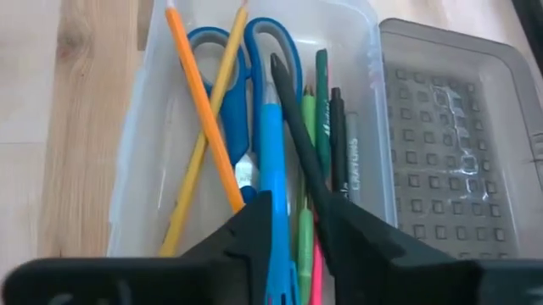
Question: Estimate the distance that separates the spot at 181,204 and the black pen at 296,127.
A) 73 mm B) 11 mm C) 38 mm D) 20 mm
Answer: A) 73 mm

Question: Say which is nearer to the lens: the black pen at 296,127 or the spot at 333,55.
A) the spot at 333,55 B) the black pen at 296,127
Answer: B) the black pen at 296,127

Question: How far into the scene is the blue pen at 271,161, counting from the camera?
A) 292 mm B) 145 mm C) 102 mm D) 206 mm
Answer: B) 145 mm

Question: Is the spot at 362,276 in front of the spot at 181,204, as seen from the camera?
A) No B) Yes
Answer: B) Yes

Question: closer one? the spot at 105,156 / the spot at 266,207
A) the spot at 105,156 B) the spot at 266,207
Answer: B) the spot at 266,207

